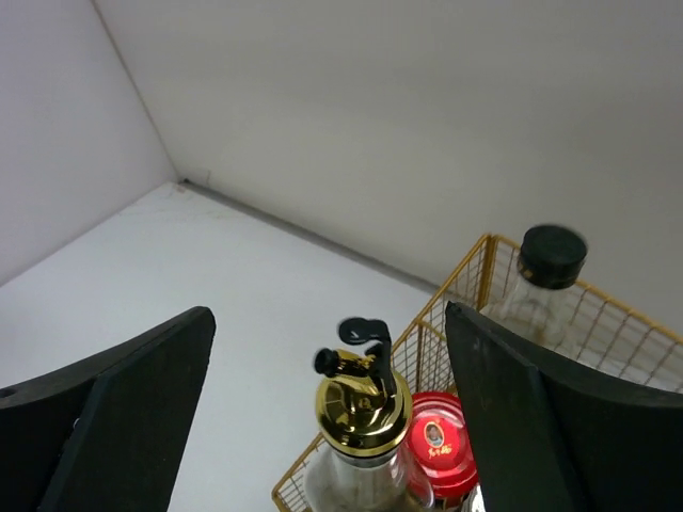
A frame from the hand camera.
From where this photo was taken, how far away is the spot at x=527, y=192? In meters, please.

Roughly 0.431m.

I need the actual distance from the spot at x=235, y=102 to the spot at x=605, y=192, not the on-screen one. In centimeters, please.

Roughly 50.0cm.

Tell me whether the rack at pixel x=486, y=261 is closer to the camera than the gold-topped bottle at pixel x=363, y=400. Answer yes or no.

No.

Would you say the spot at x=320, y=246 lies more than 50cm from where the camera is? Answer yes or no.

Yes.

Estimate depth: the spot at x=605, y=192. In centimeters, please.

Roughly 38.3cm.

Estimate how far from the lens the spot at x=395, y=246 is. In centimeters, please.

Roughly 60.7cm.

